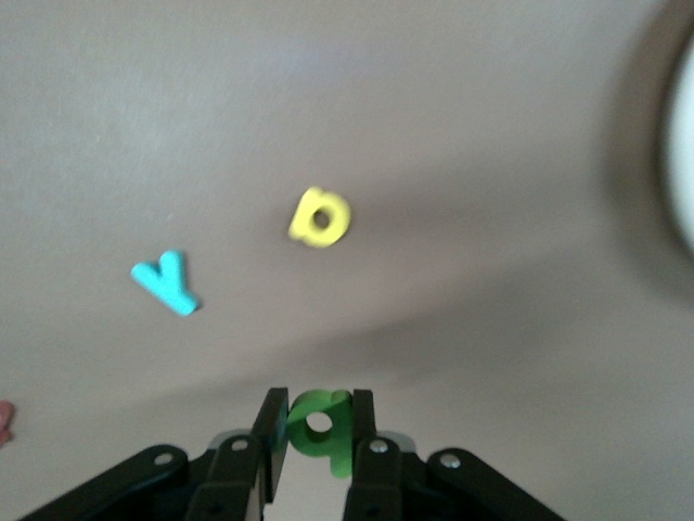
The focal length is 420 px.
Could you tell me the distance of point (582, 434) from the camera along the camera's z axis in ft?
0.82

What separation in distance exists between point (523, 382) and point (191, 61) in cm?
24.1

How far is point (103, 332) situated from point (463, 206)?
7.77 inches

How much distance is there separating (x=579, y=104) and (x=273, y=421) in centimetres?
20.2

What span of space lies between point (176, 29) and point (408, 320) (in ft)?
0.59

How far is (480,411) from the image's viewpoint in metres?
0.24

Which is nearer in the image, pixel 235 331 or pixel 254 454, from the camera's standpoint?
pixel 254 454

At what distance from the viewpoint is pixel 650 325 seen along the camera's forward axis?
0.24 metres

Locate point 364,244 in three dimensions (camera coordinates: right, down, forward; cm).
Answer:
(0.8, -0.9, 21.6)

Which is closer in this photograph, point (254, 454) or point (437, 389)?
point (254, 454)

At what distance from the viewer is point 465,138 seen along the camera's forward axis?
20.6 centimetres

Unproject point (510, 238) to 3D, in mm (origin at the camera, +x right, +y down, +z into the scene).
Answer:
(84, -13, 220)

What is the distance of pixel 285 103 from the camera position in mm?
197

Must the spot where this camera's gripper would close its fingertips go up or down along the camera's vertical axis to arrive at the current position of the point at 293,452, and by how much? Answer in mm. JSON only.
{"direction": "down", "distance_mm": 50}

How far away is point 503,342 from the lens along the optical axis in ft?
0.77

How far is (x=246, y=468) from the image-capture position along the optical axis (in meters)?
0.11

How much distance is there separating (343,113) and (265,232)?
0.07 m

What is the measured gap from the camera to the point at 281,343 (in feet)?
0.74

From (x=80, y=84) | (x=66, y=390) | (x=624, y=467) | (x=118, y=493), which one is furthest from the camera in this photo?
(x=624, y=467)

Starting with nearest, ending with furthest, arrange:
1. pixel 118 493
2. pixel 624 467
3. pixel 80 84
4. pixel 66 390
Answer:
pixel 118 493
pixel 80 84
pixel 66 390
pixel 624 467

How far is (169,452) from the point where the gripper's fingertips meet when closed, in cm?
6.4

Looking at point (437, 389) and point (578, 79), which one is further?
point (437, 389)

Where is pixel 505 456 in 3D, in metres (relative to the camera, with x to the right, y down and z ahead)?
(0.094, 0.117, 0.252)

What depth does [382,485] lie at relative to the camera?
9.6 cm

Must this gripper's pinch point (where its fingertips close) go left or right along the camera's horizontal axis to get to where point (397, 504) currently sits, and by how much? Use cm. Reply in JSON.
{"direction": "right", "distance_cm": 2.1}

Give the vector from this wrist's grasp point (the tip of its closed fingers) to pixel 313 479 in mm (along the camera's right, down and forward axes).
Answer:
(-10, 68, 83)
